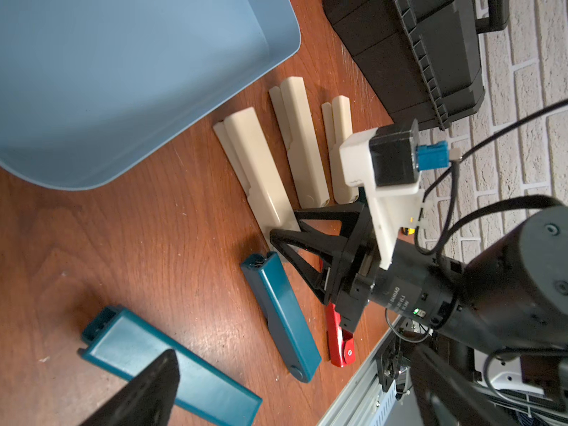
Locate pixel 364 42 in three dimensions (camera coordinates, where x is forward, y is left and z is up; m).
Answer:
(0.415, -0.141, 0.279)

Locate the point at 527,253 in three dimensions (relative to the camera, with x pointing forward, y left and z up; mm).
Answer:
(120, -132, -20)

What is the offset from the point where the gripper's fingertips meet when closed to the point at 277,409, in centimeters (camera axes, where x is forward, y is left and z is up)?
(15.4, 1.3, -14.1)

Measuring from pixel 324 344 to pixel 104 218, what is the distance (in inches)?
11.04

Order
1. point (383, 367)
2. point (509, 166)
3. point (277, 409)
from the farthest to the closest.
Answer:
point (509, 166) → point (383, 367) → point (277, 409)

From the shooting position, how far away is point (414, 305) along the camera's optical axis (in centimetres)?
17.4

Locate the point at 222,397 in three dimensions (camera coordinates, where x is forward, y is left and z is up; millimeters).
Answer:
(170, 44, -123)

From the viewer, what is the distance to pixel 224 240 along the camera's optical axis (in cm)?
22.2

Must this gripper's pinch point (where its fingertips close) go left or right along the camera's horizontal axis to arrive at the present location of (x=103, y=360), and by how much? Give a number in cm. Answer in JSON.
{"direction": "left", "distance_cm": 9.9}

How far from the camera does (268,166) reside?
8.81 inches

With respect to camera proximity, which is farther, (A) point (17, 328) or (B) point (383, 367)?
(B) point (383, 367)

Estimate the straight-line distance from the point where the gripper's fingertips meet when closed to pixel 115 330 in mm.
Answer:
103

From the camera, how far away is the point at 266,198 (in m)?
0.224

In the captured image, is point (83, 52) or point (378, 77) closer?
point (83, 52)

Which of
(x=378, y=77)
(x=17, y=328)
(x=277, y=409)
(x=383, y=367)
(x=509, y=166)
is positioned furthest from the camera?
(x=509, y=166)

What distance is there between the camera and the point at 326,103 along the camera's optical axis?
0.350 m

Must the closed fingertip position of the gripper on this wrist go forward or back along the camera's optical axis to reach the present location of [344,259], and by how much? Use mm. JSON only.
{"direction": "forward", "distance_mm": 87}

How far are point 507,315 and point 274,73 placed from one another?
11.99 inches

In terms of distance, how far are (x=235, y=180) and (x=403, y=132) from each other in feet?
0.508

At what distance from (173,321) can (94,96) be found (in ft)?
0.505

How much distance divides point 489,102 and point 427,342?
57.2 cm

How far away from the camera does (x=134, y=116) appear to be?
0.586 feet

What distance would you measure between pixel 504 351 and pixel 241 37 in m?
0.344

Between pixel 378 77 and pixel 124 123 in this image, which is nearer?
pixel 124 123

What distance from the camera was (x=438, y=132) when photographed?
2.175 feet

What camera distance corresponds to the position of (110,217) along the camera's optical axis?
16.4 centimetres

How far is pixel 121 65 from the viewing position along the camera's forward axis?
0.576 ft
